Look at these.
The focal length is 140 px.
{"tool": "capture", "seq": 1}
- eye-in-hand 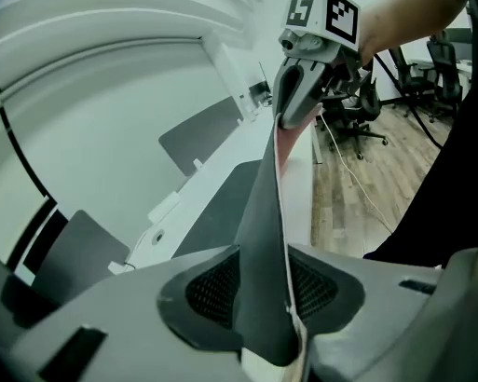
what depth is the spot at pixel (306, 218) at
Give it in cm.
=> 24.8 cm
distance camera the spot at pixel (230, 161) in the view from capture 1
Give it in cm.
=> 63.2 cm
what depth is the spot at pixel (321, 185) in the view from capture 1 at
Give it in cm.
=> 118.0 cm
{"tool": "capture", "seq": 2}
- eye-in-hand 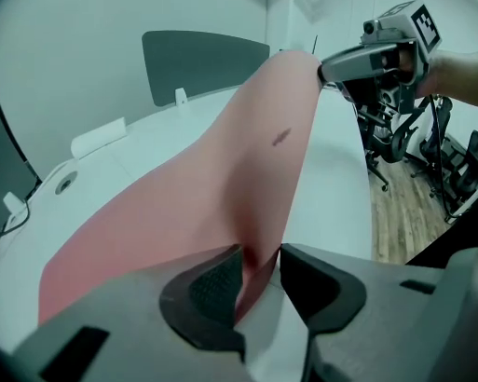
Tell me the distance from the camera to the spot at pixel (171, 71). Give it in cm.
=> 35.1 cm
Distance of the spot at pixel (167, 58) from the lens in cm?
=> 31.4 cm
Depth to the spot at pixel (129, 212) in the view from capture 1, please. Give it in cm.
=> 70.4 cm
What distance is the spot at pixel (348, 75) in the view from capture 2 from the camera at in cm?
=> 9.3 cm
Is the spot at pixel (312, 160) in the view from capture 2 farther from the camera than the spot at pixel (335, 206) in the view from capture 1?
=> no
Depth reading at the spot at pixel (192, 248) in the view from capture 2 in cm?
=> 13.6 cm
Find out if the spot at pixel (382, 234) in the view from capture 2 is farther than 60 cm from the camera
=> yes
